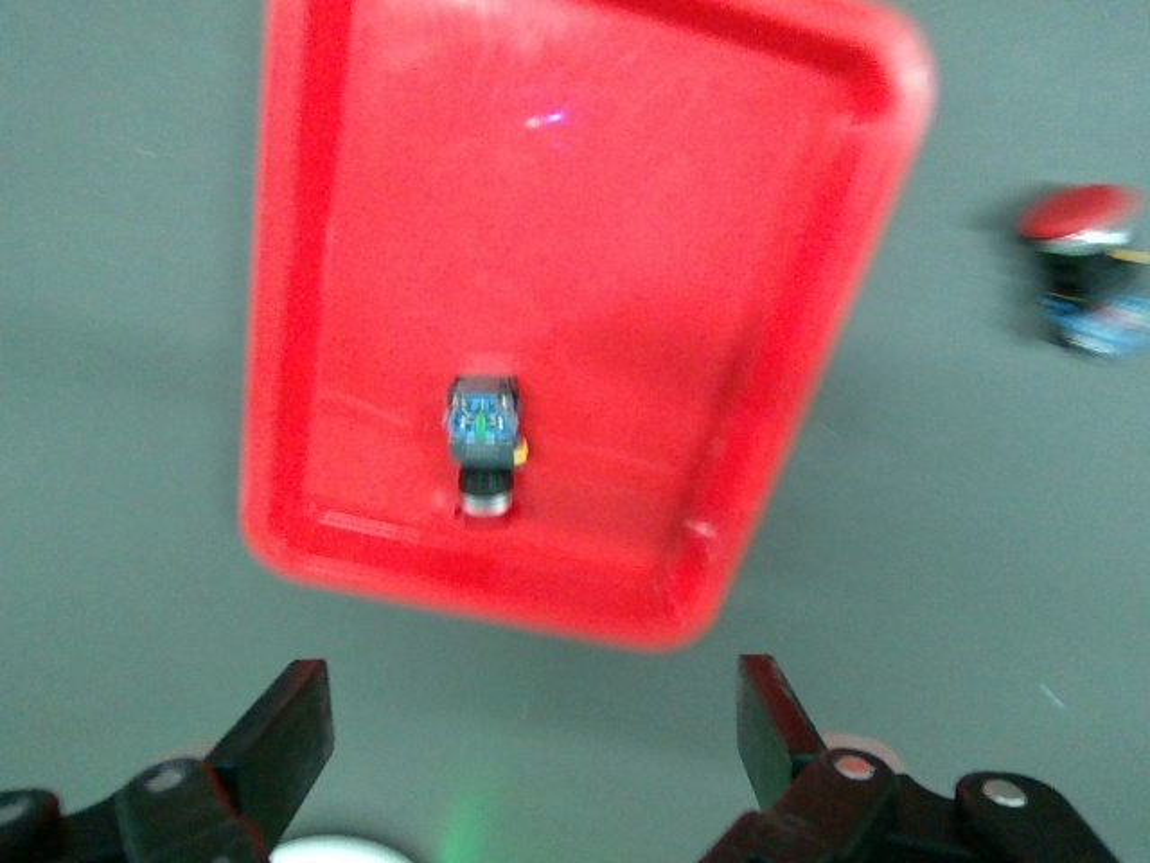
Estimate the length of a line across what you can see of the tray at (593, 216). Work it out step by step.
True size ≈ 27.5 cm
Edge pixels: (250, 297), (838, 329)
Apparent size = √((838 − 250)² + (329 − 297)²) = 589 px
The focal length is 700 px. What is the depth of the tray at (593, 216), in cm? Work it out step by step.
Depth = focal length × true size / apparent size = 700 × 27.5 / 589 = 32.7 cm
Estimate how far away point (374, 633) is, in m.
0.442
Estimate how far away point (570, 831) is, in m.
0.529
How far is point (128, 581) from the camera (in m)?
0.420
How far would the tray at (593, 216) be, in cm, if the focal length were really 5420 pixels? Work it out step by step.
Depth = focal length × true size / apparent size = 5420 × 27.5 / 589 = 253.1 cm
